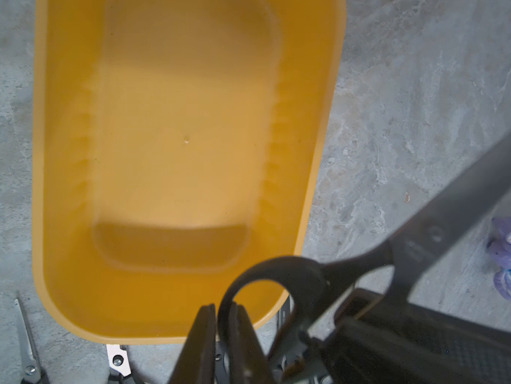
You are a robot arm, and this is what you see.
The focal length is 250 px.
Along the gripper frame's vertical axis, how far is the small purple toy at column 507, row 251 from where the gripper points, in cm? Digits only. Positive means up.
-12.2
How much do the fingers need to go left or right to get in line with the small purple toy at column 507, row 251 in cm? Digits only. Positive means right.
+32.8
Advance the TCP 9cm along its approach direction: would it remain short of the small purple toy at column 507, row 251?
yes
